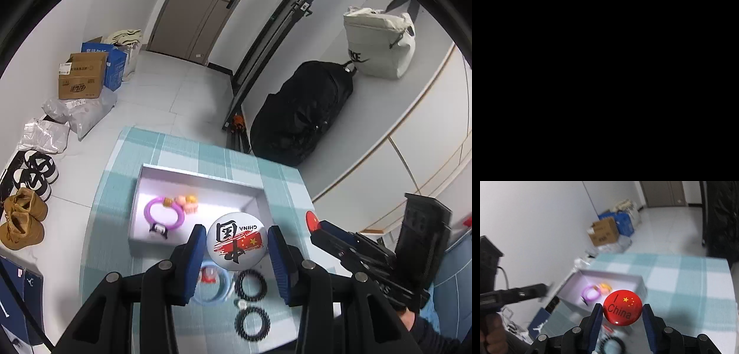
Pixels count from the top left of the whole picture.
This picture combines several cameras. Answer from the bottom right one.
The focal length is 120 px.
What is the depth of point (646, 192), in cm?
200.0
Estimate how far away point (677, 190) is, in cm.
164.8
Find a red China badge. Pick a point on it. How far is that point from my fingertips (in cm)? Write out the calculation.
Where the fingertips would meet: pixel (624, 308), depth ≈ 12.9 cm
Red China badge: pixel (623, 310), depth ≈ 12.1 cm
Ahead = object depth − fingertip depth = 12.1 − 12.9 = -0.8 cm
Right of the fingertips ≈ -0.1 cm
Down from the fingertips ≈ 0.0 cm
Total distance = √(ahead² + right² + down²) = √((-0.8)² + (-0.1)² + 0.0²) = 0.8 cm
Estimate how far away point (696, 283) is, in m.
0.23
